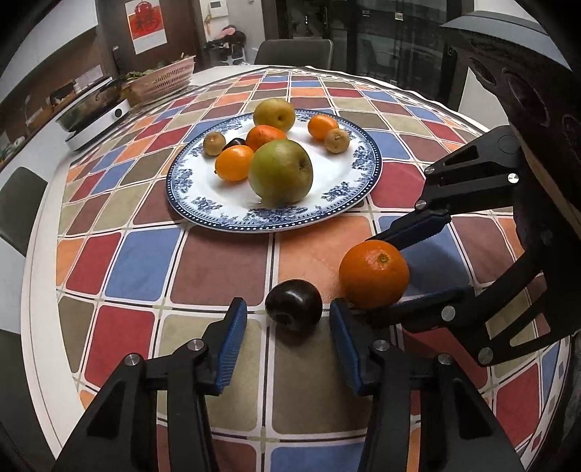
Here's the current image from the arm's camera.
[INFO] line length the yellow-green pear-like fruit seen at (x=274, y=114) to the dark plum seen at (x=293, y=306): 20.3 cm.
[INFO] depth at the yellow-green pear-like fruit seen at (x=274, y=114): 21.1 cm.
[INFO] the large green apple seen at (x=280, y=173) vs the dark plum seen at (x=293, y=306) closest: The dark plum.
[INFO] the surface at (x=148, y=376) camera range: 6.1 cm.
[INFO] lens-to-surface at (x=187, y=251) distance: 15.8 cm.
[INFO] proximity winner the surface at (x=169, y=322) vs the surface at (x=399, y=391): The surface at (x=399, y=391).
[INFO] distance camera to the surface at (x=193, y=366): 6.4 cm.
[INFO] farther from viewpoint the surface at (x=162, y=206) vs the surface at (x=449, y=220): The surface at (x=162, y=206).
